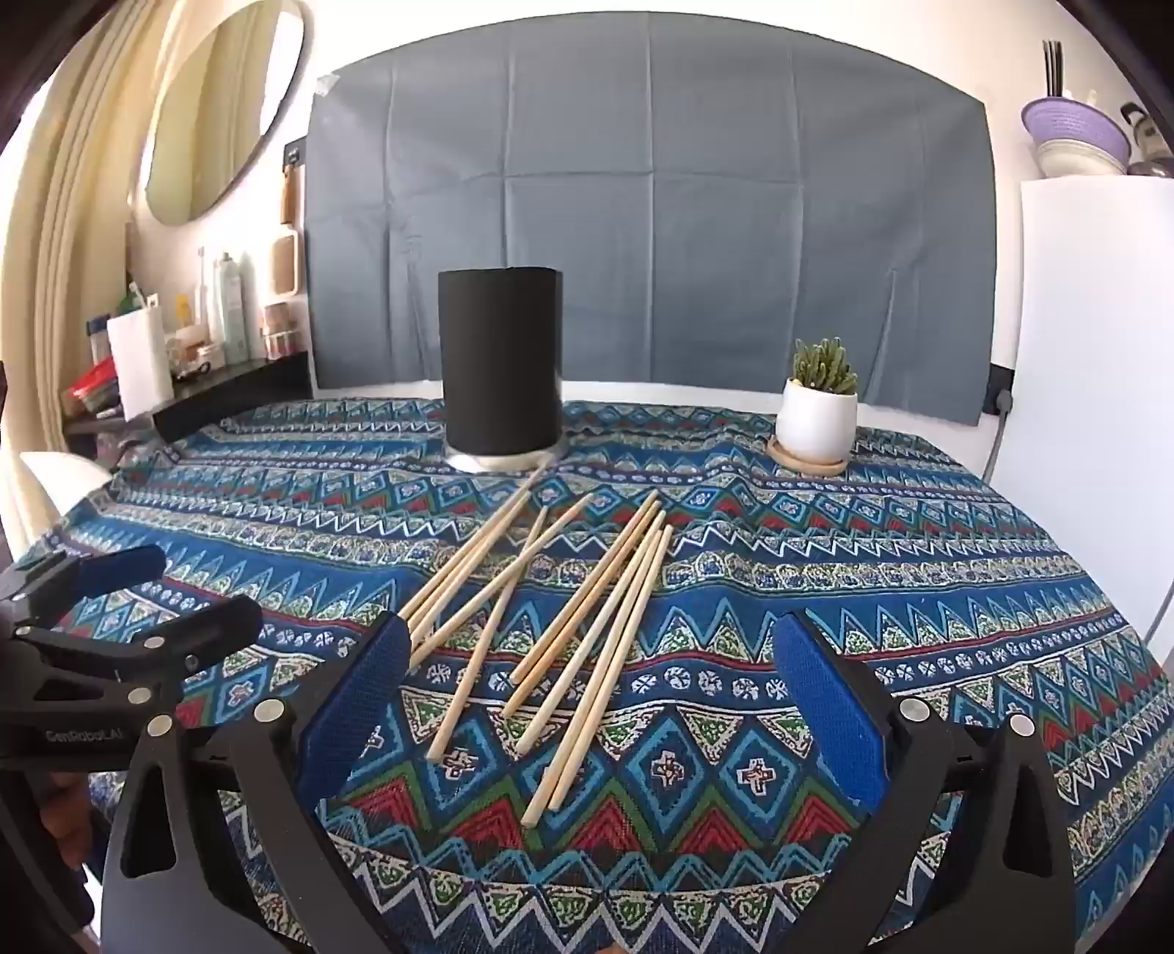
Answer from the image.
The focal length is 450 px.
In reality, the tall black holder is 10 cm wide.
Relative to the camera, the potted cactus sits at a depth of 36 cm.
